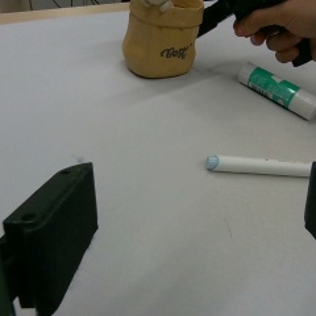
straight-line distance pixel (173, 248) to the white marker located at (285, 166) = 116 mm
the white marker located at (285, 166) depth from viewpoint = 224 mm
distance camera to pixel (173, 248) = 173 mm
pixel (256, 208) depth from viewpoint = 203 mm
